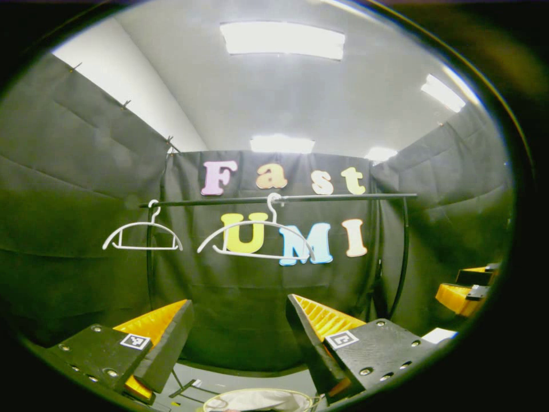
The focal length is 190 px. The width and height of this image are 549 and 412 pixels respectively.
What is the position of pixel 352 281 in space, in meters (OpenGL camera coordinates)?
(0.596, -0.605, -1.145)

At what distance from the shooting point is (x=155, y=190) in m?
1.16

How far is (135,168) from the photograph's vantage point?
976 millimetres

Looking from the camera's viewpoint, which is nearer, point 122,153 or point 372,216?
point 122,153

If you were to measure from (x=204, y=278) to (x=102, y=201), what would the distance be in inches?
33.09

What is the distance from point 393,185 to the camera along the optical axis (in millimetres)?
1103

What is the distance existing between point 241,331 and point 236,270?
54.6 cm

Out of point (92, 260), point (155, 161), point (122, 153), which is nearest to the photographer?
point (92, 260)

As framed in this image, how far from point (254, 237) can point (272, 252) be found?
15.9cm

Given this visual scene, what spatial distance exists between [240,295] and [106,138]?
56.23 inches

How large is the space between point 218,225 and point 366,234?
103.7 centimetres

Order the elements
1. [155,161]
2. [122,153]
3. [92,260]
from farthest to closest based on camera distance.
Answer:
1. [155,161]
2. [122,153]
3. [92,260]

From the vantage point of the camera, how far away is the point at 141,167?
103.7cm

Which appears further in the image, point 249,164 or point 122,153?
point 249,164

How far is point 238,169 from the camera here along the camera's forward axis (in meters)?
1.26

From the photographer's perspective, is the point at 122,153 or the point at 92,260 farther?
the point at 122,153

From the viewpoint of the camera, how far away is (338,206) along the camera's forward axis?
3.914 ft

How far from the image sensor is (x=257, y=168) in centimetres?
127.9

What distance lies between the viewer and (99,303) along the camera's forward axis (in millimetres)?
499

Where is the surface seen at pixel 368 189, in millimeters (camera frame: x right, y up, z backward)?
(714, 142, -1253)

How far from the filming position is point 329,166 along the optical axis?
4.141 feet

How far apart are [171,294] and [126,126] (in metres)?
1.39

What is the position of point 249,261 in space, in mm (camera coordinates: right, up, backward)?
(-146, -393, -1093)
